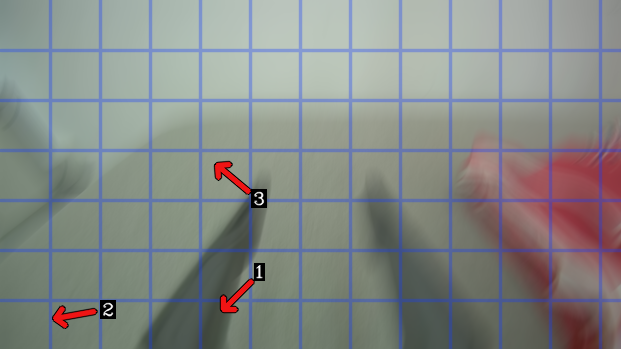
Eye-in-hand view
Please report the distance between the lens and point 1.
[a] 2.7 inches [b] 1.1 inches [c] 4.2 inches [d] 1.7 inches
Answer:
a
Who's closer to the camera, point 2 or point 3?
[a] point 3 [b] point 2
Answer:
b
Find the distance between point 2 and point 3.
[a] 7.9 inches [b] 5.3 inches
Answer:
a
